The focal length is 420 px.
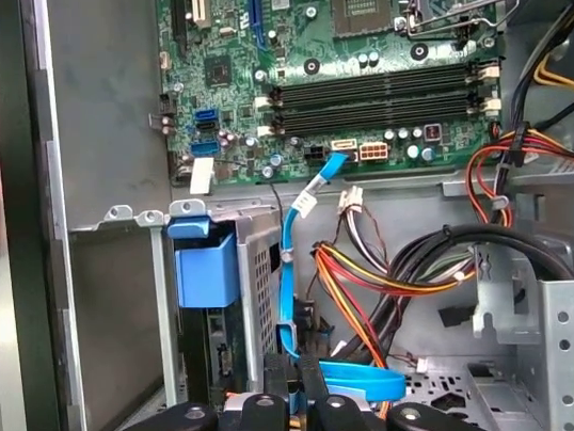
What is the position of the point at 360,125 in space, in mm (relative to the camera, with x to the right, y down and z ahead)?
(51, -63, 298)

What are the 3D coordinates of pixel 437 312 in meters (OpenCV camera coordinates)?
(0.112, 0.072, 0.318)

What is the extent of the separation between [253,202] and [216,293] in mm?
155

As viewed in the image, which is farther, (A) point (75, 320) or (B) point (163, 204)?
(B) point (163, 204)

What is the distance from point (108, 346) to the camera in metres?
0.242

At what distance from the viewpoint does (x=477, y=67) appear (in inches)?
10.81

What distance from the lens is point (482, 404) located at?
0.255m

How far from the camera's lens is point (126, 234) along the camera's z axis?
0.906 ft

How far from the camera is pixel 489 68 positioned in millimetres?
269

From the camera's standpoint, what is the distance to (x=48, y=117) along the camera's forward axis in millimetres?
182

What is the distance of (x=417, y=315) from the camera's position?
321 millimetres

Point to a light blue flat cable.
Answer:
[289,269]

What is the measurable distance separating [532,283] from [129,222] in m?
0.228

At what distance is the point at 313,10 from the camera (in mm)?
302

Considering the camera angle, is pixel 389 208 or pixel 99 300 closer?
pixel 99 300

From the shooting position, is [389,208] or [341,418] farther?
[389,208]

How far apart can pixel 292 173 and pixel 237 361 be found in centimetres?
15.9

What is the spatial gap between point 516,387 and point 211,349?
21.7 cm
